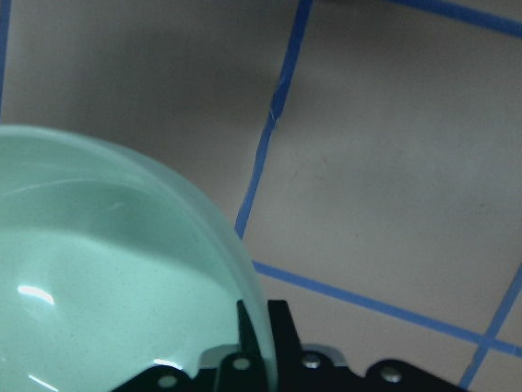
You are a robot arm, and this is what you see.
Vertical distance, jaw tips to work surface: 8 in
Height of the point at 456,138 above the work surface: 0 in
